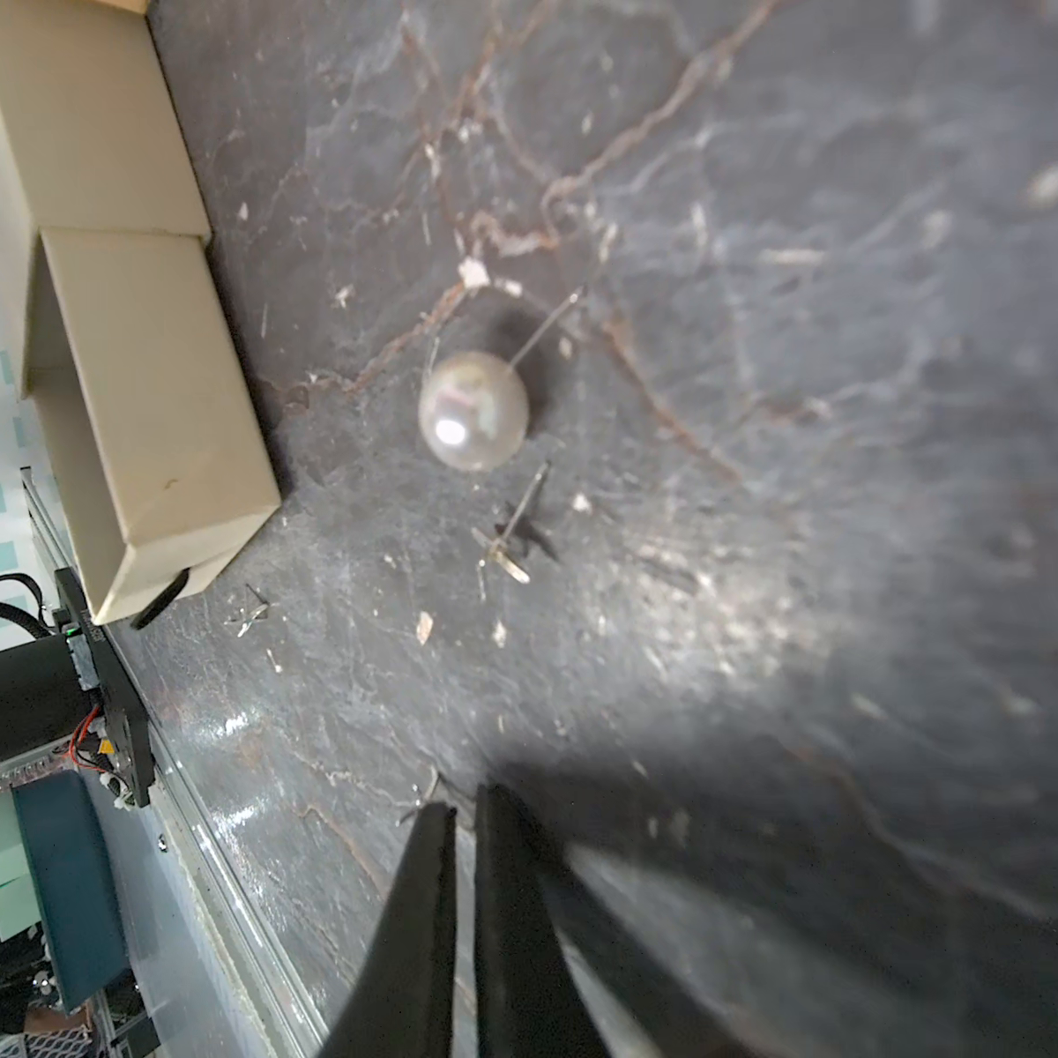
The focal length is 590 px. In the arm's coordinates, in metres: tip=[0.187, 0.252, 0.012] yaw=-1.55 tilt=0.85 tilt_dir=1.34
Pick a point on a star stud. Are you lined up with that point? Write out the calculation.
Star stud: pixel (506, 542)
Spot straight below the gripper: (491, 831)
Offset right in the image ≈ 0.004 m
Offset up in the image ≈ 0.049 m
Image right, in the arm's axes = (cos(yaw), sin(yaw)) = (cos(-1.55), sin(-1.55)) = (0.021, -1.000)
Image up, in the arm's axes = (-sin(yaw), cos(yaw)) = (1.000, 0.021)
Move = offset right × image right + offset up × image up = 0.004 × (0.021, -1.000) + 0.049 × (1.000, 0.021) = (0.049, -0.003) m
Target = tip + move = (0.187, 0.252) + (0.049, -0.003) = (0.236, 0.249) m
Length of the move = √(0.049² + (-0.003)²) = 0.049 m
Lined up (within 0.02 m)? 0.049 ≥ 0.02, so no
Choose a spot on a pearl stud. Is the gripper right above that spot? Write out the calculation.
Pearl stud: pixel (473, 409)
Spot straight below the gripper: (491, 831)
Offset right in the image ≈ 0.006 m, ignoring height (the point only appears left of the landing spot because of the viewpoint)
Offset up in the image ≈ 0.067 m
Image right, in the arm's axes = (cos(yaw), sin(yaw)) = (cos(-1.55), sin(-1.55)) = (0.021, -1.000)
Image up, in the arm's axes = (-sin(yaw), cos(yaw)) = (1.000, 0.021)
Move = offset right × image right + offset up × image up = 0.006 × (0.021, -1.000) + 0.067 × (1.000, 0.021) = (0.067, -0.005) m
Target = tip + move = (0.187, 0.252) + (0.067, -0.005) = (0.254, 0.247) m
Length of the move = √(0.067² + (-0.005)²) = 0.067 m
Lined up (within 0.02 m)? 0.067 ≥ 0.02, so no
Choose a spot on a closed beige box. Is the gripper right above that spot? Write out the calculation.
Closed beige box: pixel (143, 365)
Spot straight below the gripper: (491, 831)
Offset right in the image ≈ -0.078 m
Offset up in the image ≈ 0.069 m
Image right, in the arm's axes = (cos(yaw), sin(yaw)) = (cos(-1.55), sin(-1.55)) = (0.021, -1.000)
Image up, in the arm's axes = (-sin(yaw), cos(yaw)) = (1.000, 0.021)
Move = offset right × image right + offset up × image up = -0.078 × (0.021, -1.000) + 0.069 × (1.000, 0.021) = (0.067, 0.079) m
Target = tip + move = (0.187, 0.252) + (0.067, 0.079) = (0.254, 0.331) m
Length of the move = √(0.067² + 0.079²) = 0.104 m
Lined up (within 0.02 m)? 0.104 ≥ 0.02, so no
